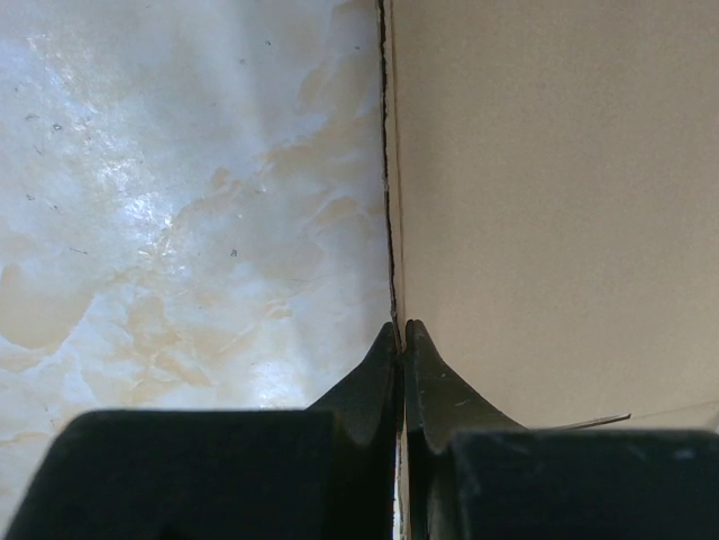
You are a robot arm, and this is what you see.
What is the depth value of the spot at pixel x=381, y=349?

11.7 cm

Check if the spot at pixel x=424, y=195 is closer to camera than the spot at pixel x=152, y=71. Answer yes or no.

No

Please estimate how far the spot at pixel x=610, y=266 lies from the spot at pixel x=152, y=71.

16.8 cm

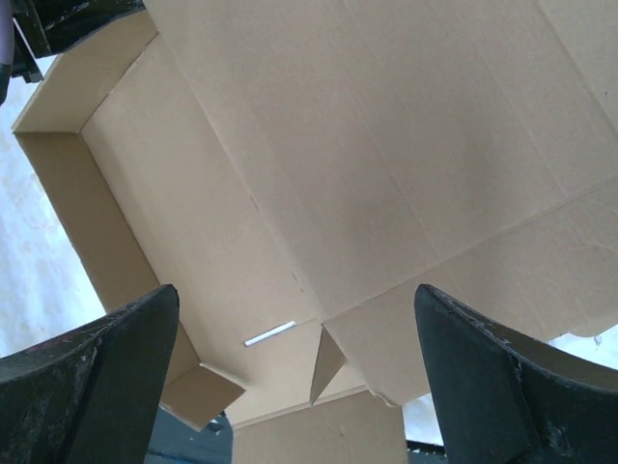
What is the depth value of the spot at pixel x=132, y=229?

39.9 cm

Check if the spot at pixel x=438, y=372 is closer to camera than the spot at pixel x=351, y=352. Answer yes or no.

Yes

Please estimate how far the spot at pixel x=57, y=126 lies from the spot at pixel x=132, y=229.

11.3 cm

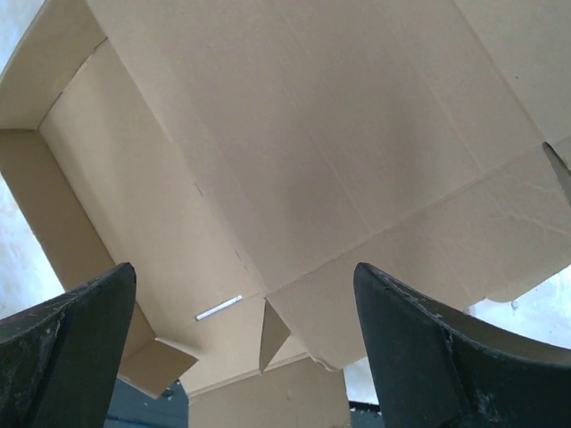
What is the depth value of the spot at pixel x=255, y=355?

33.7 cm

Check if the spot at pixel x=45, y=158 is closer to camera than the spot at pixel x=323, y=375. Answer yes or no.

No

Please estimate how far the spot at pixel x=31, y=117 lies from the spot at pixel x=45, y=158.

4.2 cm

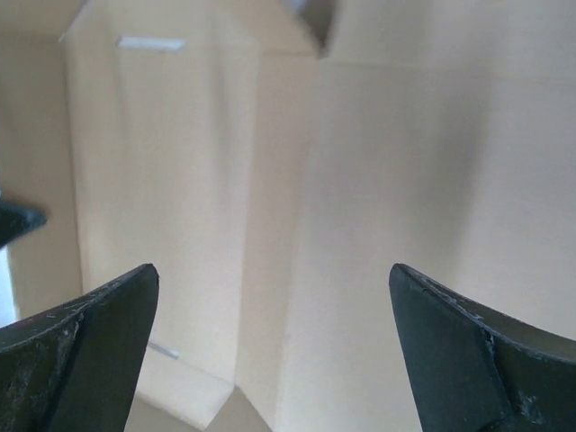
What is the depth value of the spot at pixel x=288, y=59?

23.4 cm

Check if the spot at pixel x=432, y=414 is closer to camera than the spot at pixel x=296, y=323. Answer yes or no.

Yes

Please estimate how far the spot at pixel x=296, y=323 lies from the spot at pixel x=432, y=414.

17.9 cm

